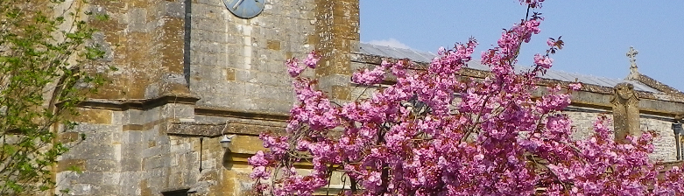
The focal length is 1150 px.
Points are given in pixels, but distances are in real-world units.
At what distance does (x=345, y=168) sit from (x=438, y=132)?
4.71ft

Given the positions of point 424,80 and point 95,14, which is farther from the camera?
point 95,14

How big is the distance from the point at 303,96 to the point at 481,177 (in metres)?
2.67

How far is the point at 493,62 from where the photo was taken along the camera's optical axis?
14.3 metres

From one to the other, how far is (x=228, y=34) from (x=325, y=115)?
9.36 metres

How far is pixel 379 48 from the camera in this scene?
37.1 metres

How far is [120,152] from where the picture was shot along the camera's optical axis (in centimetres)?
2197

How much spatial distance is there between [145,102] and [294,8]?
4.13 m

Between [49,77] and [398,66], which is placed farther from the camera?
[49,77]

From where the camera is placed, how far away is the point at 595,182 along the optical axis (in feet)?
45.3

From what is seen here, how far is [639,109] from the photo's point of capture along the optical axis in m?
35.0

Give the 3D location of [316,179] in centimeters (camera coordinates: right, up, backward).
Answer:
(-32, -105, -1491)

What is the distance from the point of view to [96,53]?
21.2 metres

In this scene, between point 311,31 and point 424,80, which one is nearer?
point 424,80

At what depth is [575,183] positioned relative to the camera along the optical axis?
550 inches

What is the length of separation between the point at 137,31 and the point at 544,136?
34.0ft

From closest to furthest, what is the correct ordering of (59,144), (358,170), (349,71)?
(358,170) < (59,144) < (349,71)

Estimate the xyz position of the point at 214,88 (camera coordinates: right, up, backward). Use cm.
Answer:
(-251, 18, -2323)

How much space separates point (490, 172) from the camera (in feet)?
44.9

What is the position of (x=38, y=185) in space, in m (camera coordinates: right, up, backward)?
(-5.65, -1.65, -22.26)

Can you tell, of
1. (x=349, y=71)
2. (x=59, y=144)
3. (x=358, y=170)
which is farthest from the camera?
(x=349, y=71)

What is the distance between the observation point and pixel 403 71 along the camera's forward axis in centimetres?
1500

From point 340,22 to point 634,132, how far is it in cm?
779
